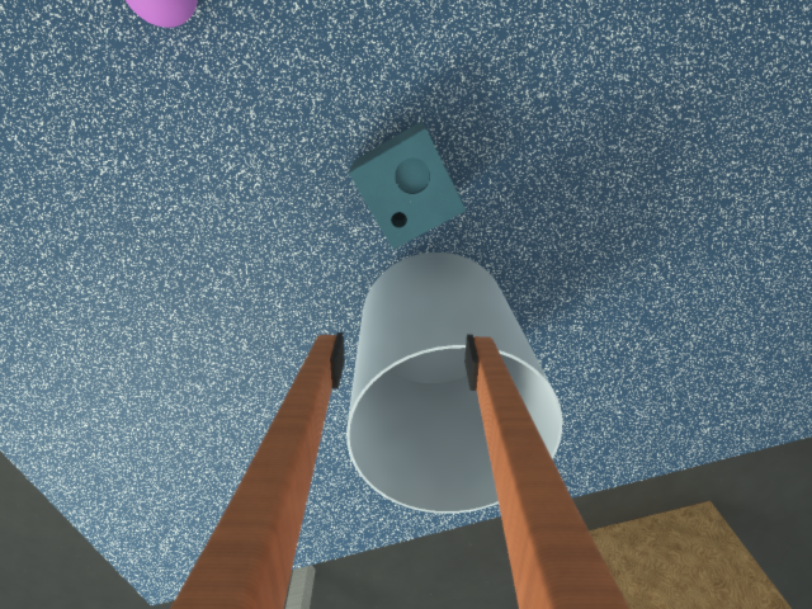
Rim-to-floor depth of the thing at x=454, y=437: 14 cm
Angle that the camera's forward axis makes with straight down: 26 deg
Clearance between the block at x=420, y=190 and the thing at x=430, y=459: 3 cm
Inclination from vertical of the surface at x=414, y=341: 0 deg
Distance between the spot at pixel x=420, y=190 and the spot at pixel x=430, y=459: 19 cm
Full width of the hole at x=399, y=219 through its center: 1 cm
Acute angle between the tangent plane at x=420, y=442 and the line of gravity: 0 deg
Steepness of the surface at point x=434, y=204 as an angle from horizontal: 0 deg
